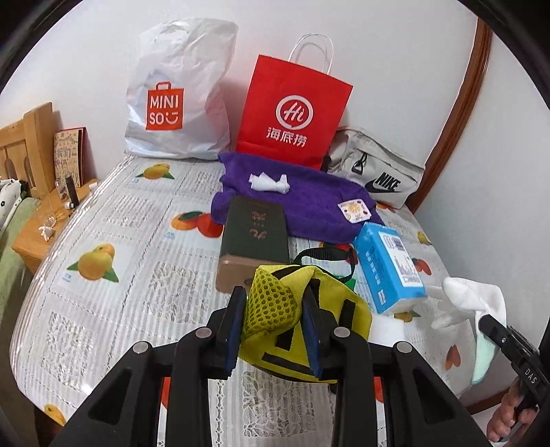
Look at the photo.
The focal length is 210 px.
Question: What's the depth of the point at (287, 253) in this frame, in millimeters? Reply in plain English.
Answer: In this image, the depth of the point at (287, 253) is roughly 243 mm.

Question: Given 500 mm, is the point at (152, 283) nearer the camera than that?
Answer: Yes

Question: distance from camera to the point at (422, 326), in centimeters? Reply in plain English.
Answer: Measured from the camera, the point at (422, 326) is 29.3 cm away.

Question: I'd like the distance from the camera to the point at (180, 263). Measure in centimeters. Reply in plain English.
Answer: Relative to the camera, the point at (180, 263) sits at a depth of 25.9 cm.

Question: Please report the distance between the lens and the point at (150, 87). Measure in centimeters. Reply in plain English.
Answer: The range from the camera to the point at (150, 87) is 28.3 cm.

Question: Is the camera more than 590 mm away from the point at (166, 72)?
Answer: No

